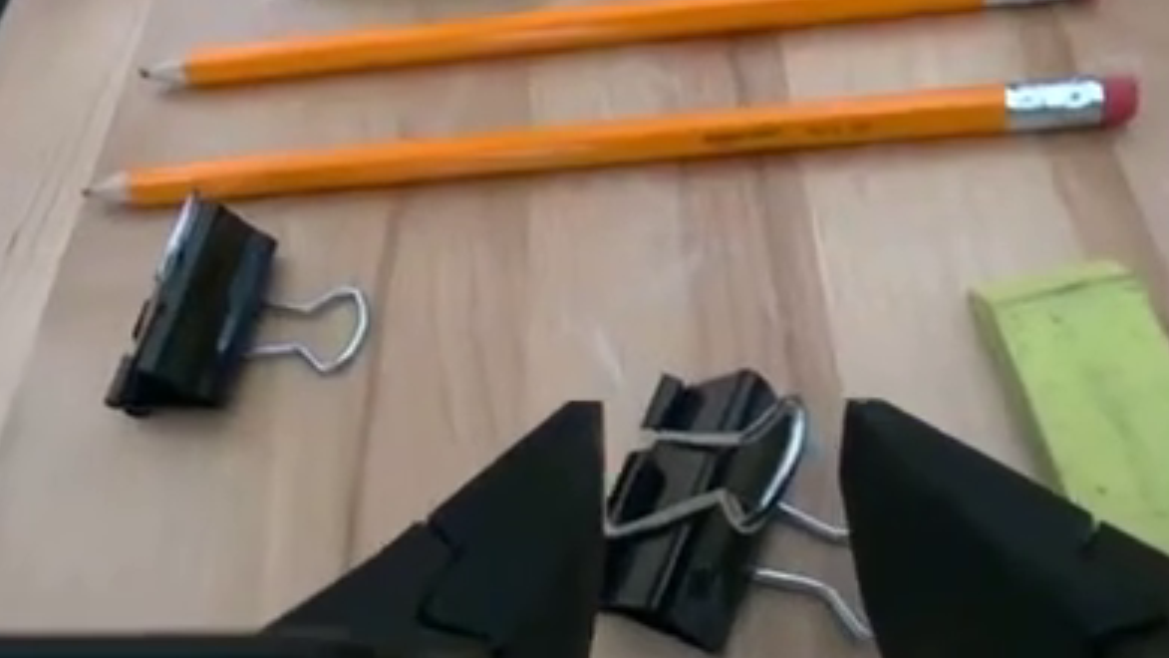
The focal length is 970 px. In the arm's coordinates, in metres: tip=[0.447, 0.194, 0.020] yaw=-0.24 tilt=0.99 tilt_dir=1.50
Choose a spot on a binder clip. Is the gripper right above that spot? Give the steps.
Binder clip: pixel (695, 515)
Where the gripper would land: (741, 493)
Offset right in the picture: about -0.006 m
Offset up in the picture: about -0.002 m
Picture right, in the arm's axes = (cos(yaw), sin(yaw)) = (cos(-0.24), sin(-0.24)) = (0.971, -0.238)
Picture up, in the arm's axes = (-sin(yaw), cos(yaw)) = (0.238, 0.971)
Move = offset right * picture right + offset up * picture up = -0.006 * (0.971, -0.238) + (-0.002) * (0.238, 0.971) = (-0.006, -0.001) m
New position = tip + move = (0.447, 0.194) + (-0.006, -0.001) = (0.441, 0.193) m
Length of the move = sqrt((-0.006)^2 + (-0.001)^2) = 0.006 m
Lined up (within 0.02 m)? 0.006 < 0.02, so yes
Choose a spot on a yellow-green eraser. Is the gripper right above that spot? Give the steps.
Yellow-green eraser: pixel (1125, 417)
Where the gripper would land: (741, 493)
Offset right in the picture: about 0.049 m
Offset up in the picture: about 0.008 m
Picture right, in the arm's axes = (cos(yaw), sin(yaw)) = (cos(-0.24), sin(-0.24)) = (0.971, -0.238)
Picture up, in the arm's axes = (-sin(yaw), cos(yaw)) = (0.238, 0.971)
Move = offset right * picture right + offset up * picture up = 0.049 * (0.971, -0.238) + 0.008 * (0.238, 0.971) = (0.049, -0.004) m
New position = tip + move = (0.447, 0.194) + (0.049, -0.004) = (0.496, 0.190) m
Length of the move = sqrt(0.049^2 + (-0.004)^2) = 0.049 m
Lined up (within 0.02 m)? 0.049 >= 0.02, so no
